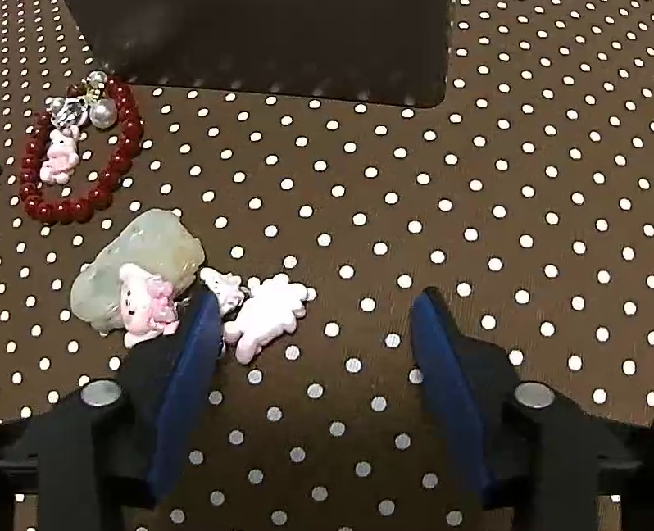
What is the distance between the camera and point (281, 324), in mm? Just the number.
132
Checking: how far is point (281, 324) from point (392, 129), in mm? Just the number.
76
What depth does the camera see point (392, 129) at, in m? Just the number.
0.163
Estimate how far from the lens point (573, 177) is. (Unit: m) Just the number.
0.146
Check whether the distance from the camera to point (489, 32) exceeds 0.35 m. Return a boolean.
false
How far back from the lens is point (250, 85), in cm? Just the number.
17.7
